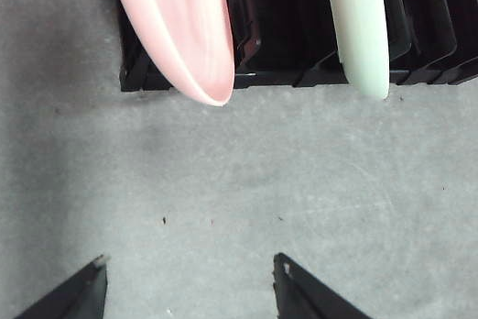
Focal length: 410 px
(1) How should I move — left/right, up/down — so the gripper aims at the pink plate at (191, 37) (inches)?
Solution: 0.0 in to the left and 2.1 in up, then it's aligned.
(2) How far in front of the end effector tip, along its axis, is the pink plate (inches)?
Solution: Estimated 10.0 in.
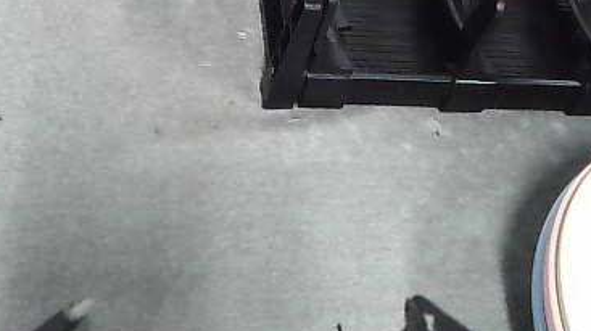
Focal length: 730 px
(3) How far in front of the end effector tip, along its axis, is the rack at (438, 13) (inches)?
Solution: Estimated 11.8 in.
